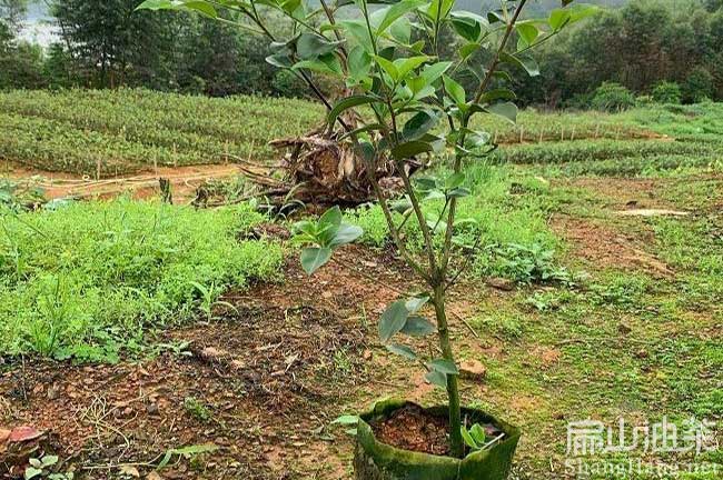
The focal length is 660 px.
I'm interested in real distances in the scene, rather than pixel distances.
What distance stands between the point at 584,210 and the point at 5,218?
3.94 meters

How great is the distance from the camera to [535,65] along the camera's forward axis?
1382mm

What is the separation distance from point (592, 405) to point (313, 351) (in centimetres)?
98

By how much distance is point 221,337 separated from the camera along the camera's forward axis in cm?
243

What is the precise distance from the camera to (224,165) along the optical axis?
15094mm

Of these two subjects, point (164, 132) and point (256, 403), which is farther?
point (164, 132)

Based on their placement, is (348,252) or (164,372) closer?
(164,372)

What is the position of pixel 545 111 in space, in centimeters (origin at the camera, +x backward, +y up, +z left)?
(-2998, 582, -833)

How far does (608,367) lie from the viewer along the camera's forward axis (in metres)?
2.49

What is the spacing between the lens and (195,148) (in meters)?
16.1

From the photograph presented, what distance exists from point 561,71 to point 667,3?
31.2ft

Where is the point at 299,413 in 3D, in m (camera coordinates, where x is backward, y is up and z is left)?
(-2.07, -0.54, 0.19)

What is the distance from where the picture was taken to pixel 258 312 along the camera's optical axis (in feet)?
8.83

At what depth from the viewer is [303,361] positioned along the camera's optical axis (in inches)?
92.0

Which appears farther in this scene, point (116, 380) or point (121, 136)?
point (121, 136)

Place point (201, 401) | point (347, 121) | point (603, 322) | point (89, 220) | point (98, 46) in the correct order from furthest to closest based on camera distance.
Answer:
point (98, 46) > point (347, 121) > point (89, 220) > point (603, 322) > point (201, 401)

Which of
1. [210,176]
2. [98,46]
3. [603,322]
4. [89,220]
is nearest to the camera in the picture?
[603,322]

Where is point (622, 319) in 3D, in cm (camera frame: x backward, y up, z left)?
(-296, -35, -116)

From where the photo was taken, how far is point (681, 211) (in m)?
5.20

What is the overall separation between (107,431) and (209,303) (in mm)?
853

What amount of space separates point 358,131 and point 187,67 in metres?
27.1

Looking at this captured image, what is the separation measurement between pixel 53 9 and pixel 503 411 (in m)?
26.1

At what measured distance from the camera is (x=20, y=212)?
13.2 ft
